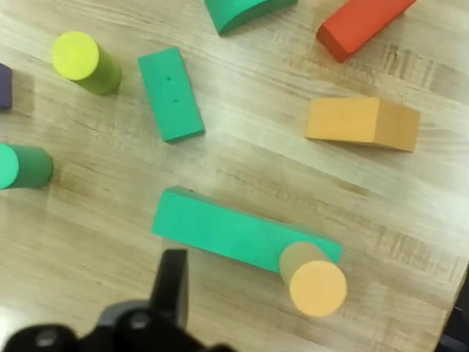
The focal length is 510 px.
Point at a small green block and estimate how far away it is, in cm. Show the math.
Pixel: (242, 236)
Edge pixels: (239, 260), (254, 215)
Apparent size = sqrt((254 - 239)^2 + (260 - 215)^2) = 47 px
Physical size ≈ 3.8 cm
Depth = focal length * physical size / apparent size = 510 * 3.8 / 47 = 41.2 cm
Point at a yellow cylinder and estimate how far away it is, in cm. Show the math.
Pixel: (84, 65)
Edge pixels: (54, 44), (120, 80)
Apparent size = sqrt((120 - 54)^2 + (80 - 44)^2) = 75 px
Physical size ≈ 6.3 cm
Depth = focal length * physical size / apparent size = 510 * 6.3 / 75 = 42.8 cm
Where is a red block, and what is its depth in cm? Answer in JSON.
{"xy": [380, 3], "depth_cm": 42.3}
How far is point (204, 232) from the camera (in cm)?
40.5
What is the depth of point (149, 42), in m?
0.469
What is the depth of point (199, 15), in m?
0.466
